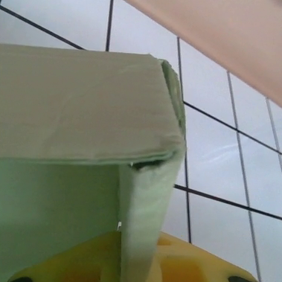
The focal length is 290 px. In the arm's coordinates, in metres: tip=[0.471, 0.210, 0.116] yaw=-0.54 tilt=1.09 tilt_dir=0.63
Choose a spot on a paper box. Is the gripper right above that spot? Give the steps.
Paper box: pixel (145, 210)
Going straight down, the gripper lands at: (21, 270)
Error right in the picture ≈ -0.026 m, after correcting for the viewing angle (in raw pixels, the point is right of the landing spot)
Error up in the picture ≈ -0.002 m
Picture right, in the arm's axes = (cos(yaw), sin(yaw)) = (cos(-0.54), sin(-0.54)) = (0.858, -0.514)
Picture up, in the arm's axes = (-sin(yaw), cos(yaw)) = (0.514, 0.858)
Move = error right × picture right + error up × picture up = -0.026 × (0.858, -0.514) + (-0.002) × (0.514, 0.858) = (-0.023, 0.012) m
Goal = tip + move = (0.471, 0.210) + (-0.023, 0.012) = (0.448, 0.222) m
Length of the move = √((-0.023)² + 0.012²) = 0.026 m
Lined up (within 0.02 m)? 0.026 ≥ 0.02, so no
